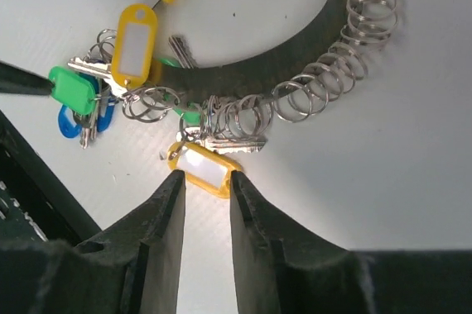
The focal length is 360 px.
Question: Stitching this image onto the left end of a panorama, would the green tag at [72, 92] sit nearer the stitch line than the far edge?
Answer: No.

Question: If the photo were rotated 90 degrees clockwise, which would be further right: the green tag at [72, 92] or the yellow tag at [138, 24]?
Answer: The yellow tag.

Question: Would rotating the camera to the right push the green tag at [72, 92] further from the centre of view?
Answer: Yes.

